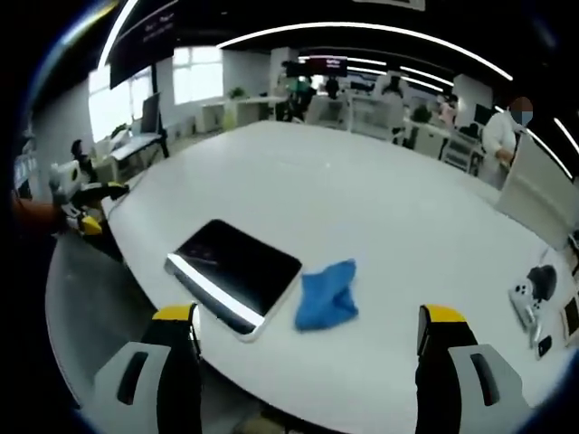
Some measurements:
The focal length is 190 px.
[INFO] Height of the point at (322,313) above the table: 2.4 centimeters
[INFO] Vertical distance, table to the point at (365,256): 0.0 centimeters
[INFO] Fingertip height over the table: 13.9 centimeters
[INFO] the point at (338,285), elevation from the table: 2.7 centimeters
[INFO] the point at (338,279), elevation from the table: 2.7 centimeters
